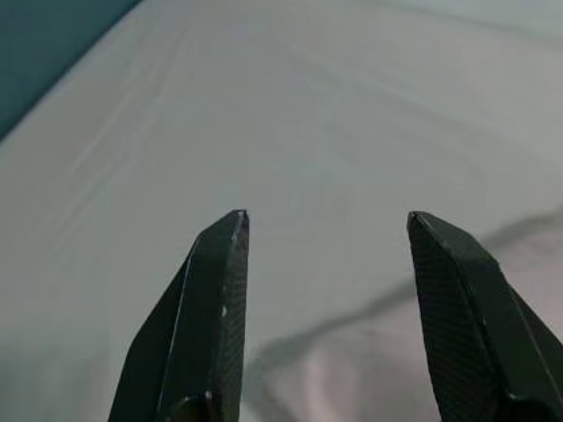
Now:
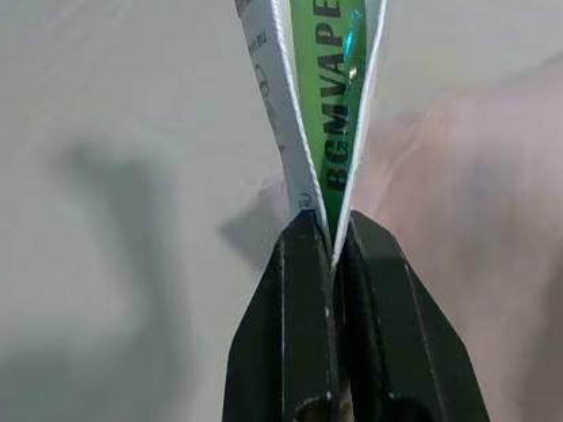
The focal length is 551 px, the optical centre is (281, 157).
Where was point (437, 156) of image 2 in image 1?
[390, 367]
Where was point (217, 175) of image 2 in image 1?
hidden
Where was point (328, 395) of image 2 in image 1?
on the gripper
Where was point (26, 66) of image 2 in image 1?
[57, 217]
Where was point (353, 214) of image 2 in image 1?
on the gripper
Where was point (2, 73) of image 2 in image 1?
[38, 224]
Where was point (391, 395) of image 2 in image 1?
on the gripper
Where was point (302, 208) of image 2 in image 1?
on the gripper
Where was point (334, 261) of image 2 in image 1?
on the gripper
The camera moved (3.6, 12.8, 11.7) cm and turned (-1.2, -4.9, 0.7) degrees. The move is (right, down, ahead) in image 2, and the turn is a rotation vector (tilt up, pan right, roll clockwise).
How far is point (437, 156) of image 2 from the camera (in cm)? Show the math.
In image 1: (390, 367)
Lens distortion: small
With the camera's turn undone = (390, 367) rotated by (1.2, 4.9, -0.7) degrees = (441, 356)
Disparity in y = 356 - 156 = 200 px
Pixels from centre = 356 - 157 = 199 px
Depth = (focal length × move down - pixels from centre × move ahead) / disparity = (551 × 12.8 - 199 × 11.7) / 200 = (7052.8 - 2328.3) / 200 = 4724.5 / 200 = 23.6 cm
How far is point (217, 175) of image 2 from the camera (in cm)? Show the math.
In image 1: hidden, so can't triangulate
Estimated depth ≈ 36.6 cm
